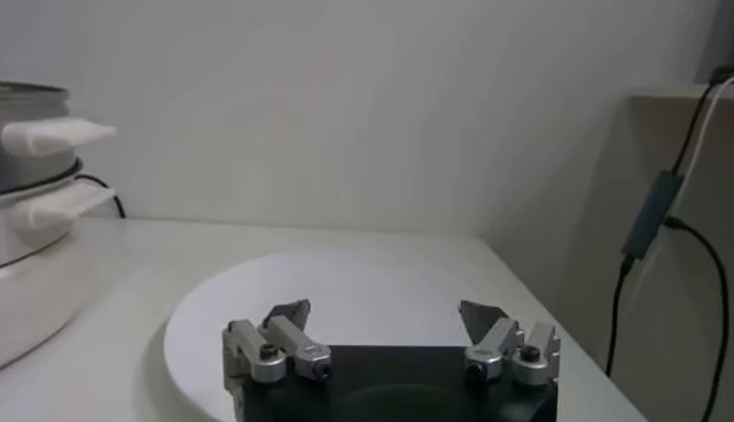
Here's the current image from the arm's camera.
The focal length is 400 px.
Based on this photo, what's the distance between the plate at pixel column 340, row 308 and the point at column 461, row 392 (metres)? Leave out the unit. 0.33
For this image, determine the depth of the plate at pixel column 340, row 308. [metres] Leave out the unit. 0.45
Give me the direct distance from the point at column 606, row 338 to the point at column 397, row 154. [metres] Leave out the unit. 0.61
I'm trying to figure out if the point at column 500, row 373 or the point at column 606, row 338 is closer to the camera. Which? point at column 500, row 373
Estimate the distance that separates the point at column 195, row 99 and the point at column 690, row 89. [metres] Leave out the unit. 0.74
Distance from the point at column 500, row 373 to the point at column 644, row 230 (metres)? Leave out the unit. 0.53
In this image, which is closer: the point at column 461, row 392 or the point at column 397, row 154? point at column 461, row 392
